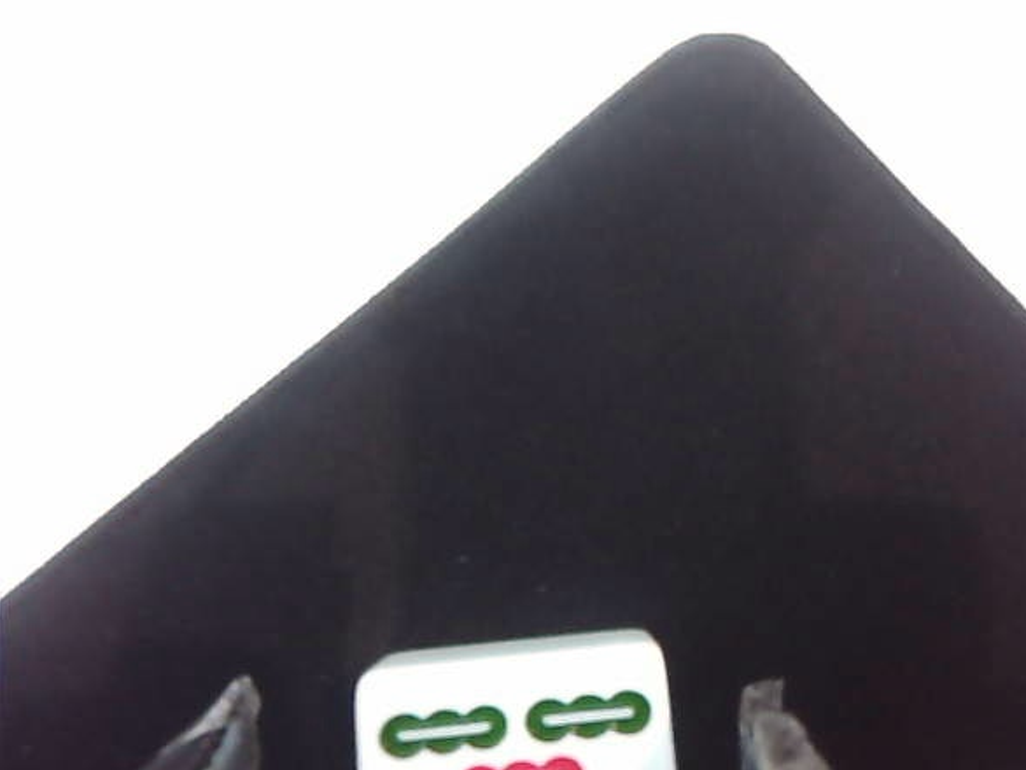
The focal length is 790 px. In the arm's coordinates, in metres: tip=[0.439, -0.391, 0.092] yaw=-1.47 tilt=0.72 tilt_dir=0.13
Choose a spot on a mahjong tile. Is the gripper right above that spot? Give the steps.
Mahjong tile: pixel (545, 732)
Where the gripper would land: (509, 708)
Offset right in the image ≈ 0.006 m
Offset up in the image ≈ -0.003 m
Image right, in the arm's axes = (cos(yaw), sin(yaw)) = (cos(-1.47), sin(-1.47)) = (0.101, -0.995)
Image up, in the arm's axes = (-sin(yaw), cos(yaw)) = (0.995, 0.101)
Move = offset right * image right + offset up * image up = 0.006 * (0.101, -0.995) + (-0.003) * (0.995, 0.101) = (-0.002, -0.006) m
Goal = tip + move = (0.439, -0.391) + (-0.002, -0.006) = (0.437, -0.397) m
Distance to move = sqrt((-0.002)^2 + (-0.006)^2) = 0.006 m
Lined up (within 0.02 m)? 0.006 < 0.02, so yes
